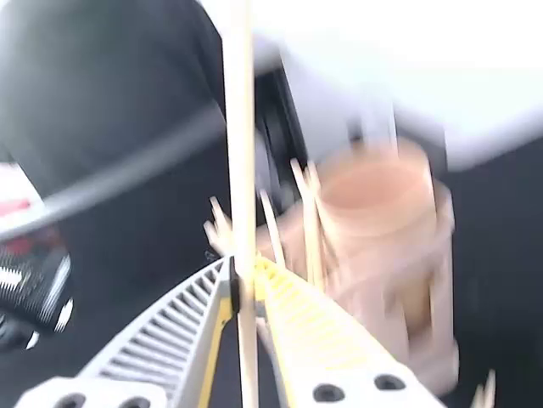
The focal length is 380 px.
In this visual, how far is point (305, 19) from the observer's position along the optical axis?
1620 millimetres

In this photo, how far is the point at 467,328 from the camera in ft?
1.246

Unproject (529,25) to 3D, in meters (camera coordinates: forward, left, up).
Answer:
(0.755, -0.526, 0.340)

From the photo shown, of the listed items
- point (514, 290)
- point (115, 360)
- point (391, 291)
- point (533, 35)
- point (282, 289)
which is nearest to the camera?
point (115, 360)

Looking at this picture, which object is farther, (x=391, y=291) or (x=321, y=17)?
(x=321, y=17)

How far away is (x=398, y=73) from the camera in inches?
49.06

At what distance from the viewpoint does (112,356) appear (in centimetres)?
8.1

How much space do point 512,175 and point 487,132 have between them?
1.553 feet

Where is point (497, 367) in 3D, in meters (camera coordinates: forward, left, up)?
(0.339, -0.207, -0.148)

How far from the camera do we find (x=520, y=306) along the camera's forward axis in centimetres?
38.4

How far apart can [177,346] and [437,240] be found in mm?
218

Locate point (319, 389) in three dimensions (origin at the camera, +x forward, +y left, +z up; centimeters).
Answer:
(7.4, -1.1, -3.6)

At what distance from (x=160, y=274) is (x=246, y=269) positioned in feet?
1.621

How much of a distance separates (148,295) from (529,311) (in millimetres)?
461

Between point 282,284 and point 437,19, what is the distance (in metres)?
1.093

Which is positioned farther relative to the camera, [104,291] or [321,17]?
[321,17]

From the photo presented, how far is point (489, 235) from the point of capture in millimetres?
477

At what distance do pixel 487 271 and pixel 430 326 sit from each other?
19.3cm

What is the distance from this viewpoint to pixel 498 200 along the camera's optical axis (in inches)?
20.70

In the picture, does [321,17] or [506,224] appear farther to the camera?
[321,17]

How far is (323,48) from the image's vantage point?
1.606m

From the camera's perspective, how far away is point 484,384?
12.94 inches

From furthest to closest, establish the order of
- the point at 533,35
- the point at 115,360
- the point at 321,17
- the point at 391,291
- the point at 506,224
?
the point at 321,17
the point at 533,35
the point at 506,224
the point at 391,291
the point at 115,360
